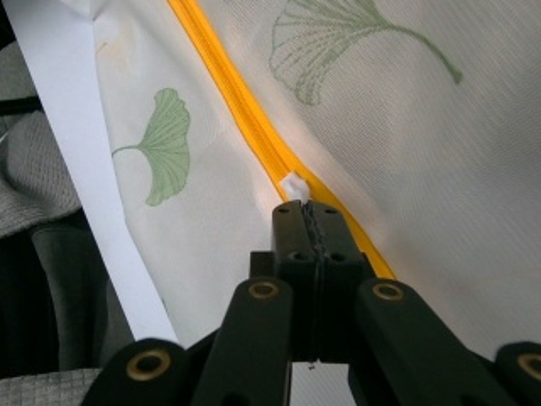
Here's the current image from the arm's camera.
Distance (point 528,63, the orange zipper located at 220,68)	13 cm.
point-to-point distance point 193,308–point 48,21	25 cm.
the orange zipper located at 220,68 depth	19 cm.
